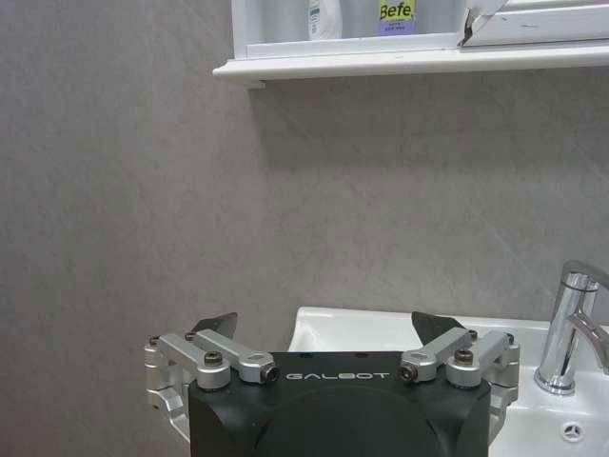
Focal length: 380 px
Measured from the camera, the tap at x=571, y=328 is 49 cm away.
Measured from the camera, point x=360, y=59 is 43 cm away.
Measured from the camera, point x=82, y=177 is 67 cm away.
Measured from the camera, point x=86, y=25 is 59 cm away.
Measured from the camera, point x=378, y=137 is 56 cm away.
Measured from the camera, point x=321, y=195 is 60 cm away.
